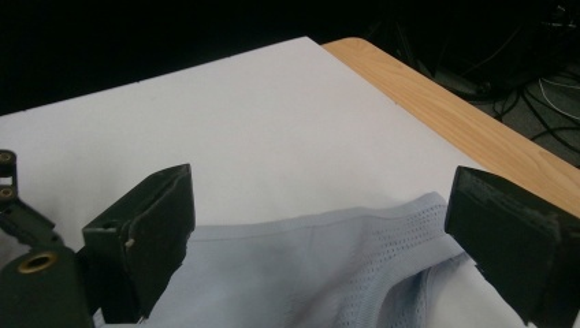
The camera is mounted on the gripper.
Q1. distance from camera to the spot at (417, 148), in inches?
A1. 11.1 inches.

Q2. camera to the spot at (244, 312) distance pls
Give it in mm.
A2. 160 millimetres.

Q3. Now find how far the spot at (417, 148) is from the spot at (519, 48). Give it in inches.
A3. 48.5 inches.

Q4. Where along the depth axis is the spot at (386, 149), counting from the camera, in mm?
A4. 282 millimetres.

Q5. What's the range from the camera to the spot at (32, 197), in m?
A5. 0.256 metres.

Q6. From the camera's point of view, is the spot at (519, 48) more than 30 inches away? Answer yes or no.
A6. Yes.

